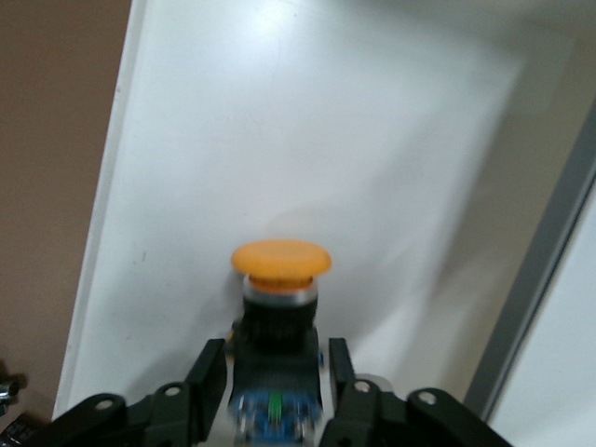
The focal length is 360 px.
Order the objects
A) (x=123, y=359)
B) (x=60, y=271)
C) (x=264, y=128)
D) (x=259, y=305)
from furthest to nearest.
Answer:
(x=60, y=271), (x=123, y=359), (x=264, y=128), (x=259, y=305)

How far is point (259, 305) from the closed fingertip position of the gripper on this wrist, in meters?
0.04

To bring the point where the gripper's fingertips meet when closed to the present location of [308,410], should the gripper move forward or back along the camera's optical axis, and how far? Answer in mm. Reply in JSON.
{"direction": "back", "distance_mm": 35}

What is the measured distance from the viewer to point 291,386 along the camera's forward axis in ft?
0.43

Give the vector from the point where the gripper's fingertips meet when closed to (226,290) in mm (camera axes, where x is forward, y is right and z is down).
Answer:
(12, -25, -28)

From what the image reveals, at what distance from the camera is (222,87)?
155mm

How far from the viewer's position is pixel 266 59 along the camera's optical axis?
0.15m

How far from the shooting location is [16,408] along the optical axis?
431 mm

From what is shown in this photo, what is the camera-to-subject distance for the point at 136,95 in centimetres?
15.4

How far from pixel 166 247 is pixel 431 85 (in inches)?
5.56

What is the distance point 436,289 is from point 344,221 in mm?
59

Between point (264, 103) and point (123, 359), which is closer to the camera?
point (264, 103)

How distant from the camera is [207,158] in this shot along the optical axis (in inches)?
6.35

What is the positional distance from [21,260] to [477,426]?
46.1 centimetres

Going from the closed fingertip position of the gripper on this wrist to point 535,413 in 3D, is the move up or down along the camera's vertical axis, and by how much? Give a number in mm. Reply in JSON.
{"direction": "down", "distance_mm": 25}

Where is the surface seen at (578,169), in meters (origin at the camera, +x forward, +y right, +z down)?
(0.145, 0.113, -0.022)

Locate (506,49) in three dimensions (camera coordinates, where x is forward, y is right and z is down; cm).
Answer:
(15.4, 8.9, -7.6)

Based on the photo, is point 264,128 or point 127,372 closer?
point 264,128

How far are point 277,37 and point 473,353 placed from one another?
0.18m

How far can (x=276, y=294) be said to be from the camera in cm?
13.7

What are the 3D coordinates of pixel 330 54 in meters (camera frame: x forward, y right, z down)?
(0.153, 0.013, -0.073)

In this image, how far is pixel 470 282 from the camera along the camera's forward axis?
7.05 inches

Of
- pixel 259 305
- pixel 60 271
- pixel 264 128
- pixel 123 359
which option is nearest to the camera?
pixel 259 305

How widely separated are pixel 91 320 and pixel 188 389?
91 mm

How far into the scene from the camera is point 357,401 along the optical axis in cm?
10.8

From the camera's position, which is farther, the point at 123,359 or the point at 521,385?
the point at 123,359

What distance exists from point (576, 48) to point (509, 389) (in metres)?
0.15
